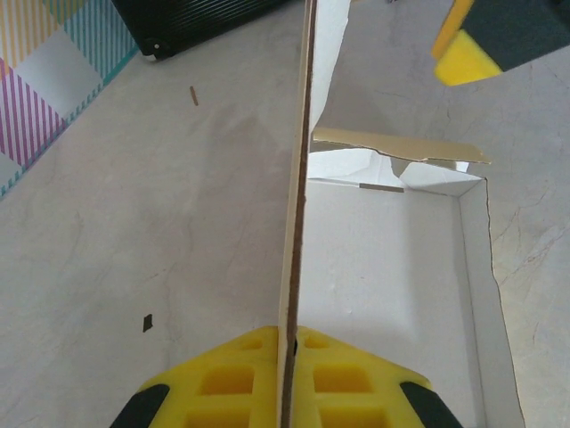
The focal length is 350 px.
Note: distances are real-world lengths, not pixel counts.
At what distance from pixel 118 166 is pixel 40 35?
0.205 m

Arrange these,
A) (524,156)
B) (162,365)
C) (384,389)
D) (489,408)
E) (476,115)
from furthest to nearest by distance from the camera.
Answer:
1. (476,115)
2. (524,156)
3. (162,365)
4. (489,408)
5. (384,389)

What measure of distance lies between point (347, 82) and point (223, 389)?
41.2cm

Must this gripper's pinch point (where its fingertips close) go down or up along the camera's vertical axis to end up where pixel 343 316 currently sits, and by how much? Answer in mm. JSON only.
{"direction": "down", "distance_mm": 43}

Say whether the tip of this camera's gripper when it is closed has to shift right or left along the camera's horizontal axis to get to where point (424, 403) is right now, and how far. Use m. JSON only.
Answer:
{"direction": "right", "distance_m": 0.023}

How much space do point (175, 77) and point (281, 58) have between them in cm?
15.3

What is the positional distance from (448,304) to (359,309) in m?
0.072

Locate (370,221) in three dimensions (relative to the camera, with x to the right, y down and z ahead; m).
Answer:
(0.078, 0.006, 0.300)

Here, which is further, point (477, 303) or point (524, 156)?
point (524, 156)

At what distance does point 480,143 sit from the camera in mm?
348

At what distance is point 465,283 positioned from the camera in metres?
0.281

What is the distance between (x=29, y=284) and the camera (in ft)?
1.192

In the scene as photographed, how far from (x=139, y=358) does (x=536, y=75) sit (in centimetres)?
49.4

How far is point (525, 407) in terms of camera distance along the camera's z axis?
238 mm

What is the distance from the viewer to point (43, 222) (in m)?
0.403

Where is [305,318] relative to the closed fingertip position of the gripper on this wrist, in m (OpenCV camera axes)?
(0.018, 0.044, 0.174)

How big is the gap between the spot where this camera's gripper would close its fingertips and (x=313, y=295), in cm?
18.5

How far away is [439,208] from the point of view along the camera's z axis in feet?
1.003

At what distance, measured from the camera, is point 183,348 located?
0.302m

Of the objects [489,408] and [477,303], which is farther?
[477,303]

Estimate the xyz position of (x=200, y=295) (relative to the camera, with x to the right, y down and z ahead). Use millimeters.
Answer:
(-73, 74, 323)

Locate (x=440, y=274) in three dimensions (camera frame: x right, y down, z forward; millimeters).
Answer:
(131, 48, 283)

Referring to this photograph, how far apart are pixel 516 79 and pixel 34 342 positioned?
0.564 m

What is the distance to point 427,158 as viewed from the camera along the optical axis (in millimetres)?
263

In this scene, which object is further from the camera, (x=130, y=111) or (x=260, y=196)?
(x=130, y=111)

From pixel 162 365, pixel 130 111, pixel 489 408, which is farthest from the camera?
pixel 130 111

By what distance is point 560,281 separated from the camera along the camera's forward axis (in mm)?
273
